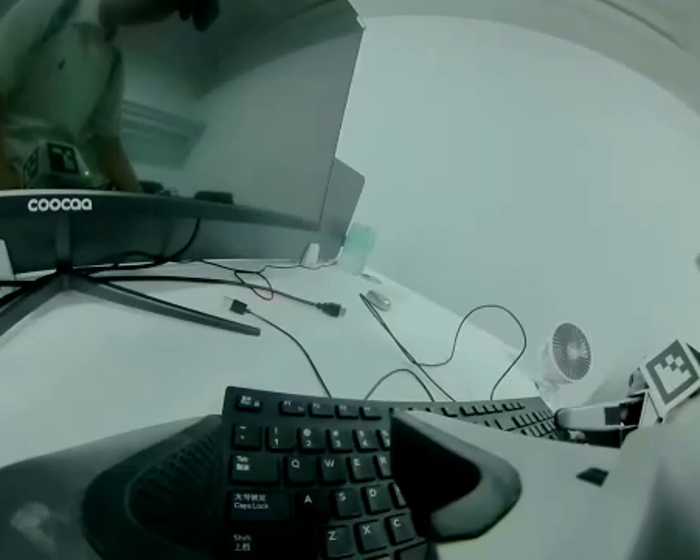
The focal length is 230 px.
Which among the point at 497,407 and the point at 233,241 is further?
the point at 233,241

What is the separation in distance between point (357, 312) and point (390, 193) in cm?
50.8

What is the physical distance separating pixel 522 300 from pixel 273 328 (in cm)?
67.6

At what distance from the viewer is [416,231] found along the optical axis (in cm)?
73.3

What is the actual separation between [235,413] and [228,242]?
30.4 centimetres

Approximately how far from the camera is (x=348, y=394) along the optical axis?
0.669 ft

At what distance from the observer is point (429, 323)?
0.505 metres

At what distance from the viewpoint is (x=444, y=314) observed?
2.105ft

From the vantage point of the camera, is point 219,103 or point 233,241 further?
point 233,241

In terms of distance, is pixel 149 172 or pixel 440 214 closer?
pixel 149 172

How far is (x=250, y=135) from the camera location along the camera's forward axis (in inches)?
7.83

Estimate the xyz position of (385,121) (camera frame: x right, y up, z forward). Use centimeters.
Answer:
(13.7, 54.5, 74.3)

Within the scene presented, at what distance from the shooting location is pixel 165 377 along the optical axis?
0.422ft

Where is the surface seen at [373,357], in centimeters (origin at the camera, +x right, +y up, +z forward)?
(3.1, -9.6, 28.5)

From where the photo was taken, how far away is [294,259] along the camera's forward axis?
1.709ft

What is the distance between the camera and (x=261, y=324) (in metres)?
0.252

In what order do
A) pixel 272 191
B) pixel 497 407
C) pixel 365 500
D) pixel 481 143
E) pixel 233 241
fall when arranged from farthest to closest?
1. pixel 481 143
2. pixel 233 241
3. pixel 272 191
4. pixel 497 407
5. pixel 365 500

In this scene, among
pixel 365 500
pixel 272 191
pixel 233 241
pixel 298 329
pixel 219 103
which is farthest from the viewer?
pixel 233 241

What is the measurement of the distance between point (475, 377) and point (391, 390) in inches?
7.69

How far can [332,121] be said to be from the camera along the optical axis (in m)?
0.298

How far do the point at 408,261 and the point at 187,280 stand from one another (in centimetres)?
63.4

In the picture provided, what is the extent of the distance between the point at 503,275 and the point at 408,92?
0.661 metres

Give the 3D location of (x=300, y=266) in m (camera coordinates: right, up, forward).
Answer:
(-0.114, 0.034, 0.534)
